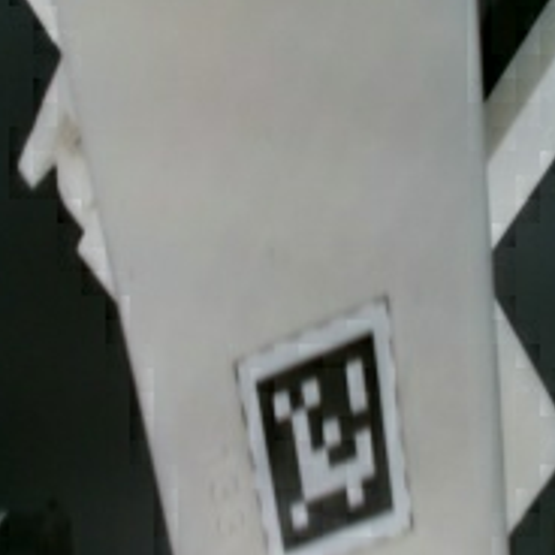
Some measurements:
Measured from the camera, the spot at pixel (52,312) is 24.9 cm away.
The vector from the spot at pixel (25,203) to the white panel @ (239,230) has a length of 20.5 cm.
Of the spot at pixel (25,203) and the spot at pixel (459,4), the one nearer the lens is the spot at pixel (459,4).
